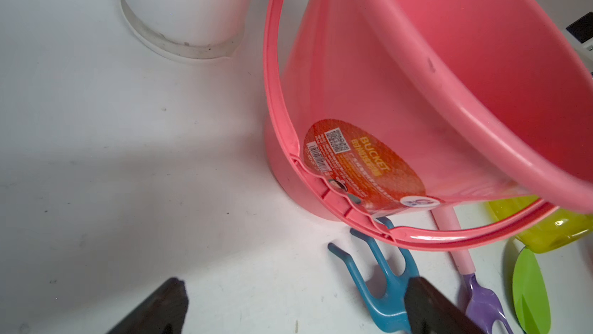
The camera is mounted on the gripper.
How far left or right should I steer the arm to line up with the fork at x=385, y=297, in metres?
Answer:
0.079 metres right or so.
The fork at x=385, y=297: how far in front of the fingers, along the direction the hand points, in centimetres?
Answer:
Something like 7.4 centimetres.
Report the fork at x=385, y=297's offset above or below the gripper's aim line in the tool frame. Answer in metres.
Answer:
Move the gripper 0.119 metres down.
